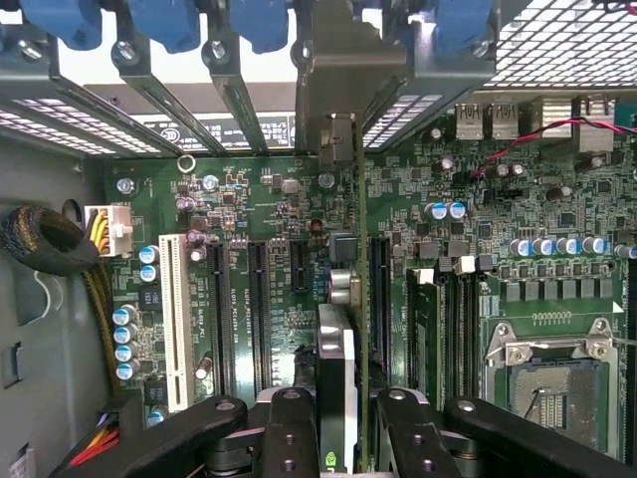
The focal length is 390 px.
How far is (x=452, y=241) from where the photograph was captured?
201 mm

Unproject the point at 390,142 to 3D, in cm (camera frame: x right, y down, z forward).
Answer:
(3.3, -4.5, 17.7)

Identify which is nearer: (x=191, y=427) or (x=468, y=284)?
(x=191, y=427)

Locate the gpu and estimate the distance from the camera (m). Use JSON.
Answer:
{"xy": [338, 367], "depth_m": 0.120}

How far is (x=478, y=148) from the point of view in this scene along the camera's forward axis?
0.201 metres

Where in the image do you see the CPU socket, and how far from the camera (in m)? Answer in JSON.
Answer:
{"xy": [543, 382], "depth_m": 0.210}

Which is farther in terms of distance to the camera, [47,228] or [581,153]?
[581,153]

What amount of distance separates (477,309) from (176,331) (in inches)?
5.99

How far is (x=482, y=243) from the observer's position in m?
0.205

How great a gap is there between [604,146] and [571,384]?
0.413 feet

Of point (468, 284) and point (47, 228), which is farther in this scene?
point (468, 284)

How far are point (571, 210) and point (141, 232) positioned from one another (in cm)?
22.4

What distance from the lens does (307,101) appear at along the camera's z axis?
114 mm

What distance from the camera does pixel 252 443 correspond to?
0.315ft

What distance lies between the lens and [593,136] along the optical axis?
17.6cm

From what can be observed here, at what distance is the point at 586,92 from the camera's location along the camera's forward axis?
0.558 feet

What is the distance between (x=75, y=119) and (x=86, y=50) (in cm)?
4.3

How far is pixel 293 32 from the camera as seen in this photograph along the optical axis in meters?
0.086

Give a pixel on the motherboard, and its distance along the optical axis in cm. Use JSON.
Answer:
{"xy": [558, 210], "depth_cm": 20.7}

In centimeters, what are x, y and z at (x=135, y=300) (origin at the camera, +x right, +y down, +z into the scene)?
(-9.1, 2.9, 19.6)
